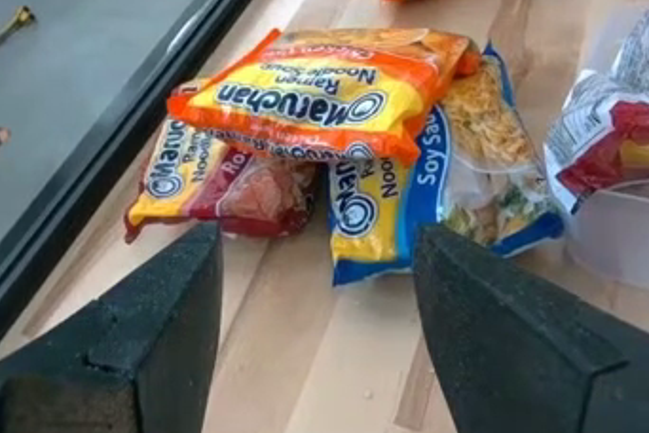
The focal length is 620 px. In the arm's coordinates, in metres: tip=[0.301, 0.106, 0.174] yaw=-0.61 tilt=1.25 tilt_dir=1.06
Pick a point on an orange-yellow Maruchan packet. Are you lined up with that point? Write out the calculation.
Orange-yellow Maruchan packet: at (323, 97)
Where the gripper would land if lowered vertically: below the image
Gap right in the image ≈ -0.009 m
Gap up in the image ≈ 0.183 m
Image right, in the arm's axes = (cos(yaw), sin(yaw)) = (cos(-0.61), sin(-0.61)) = (0.820, -0.573)
Image up, in the arm's axes = (-sin(yaw), cos(yaw)) = (0.573, 0.820)
Move = gap right × image right + gap up × image up = -0.009 × (0.820, -0.573) + 0.183 × (0.573, 0.820) = (0.097, 0.155) m
New position = tip + move = (0.301, 0.106) + (0.097, 0.155) = (0.398, 0.261) m
Distance to move = √(0.097² + 0.155²) = 0.183 m
Lined up (within 0.02 m)? 0.183 ≥ 0.02, so no
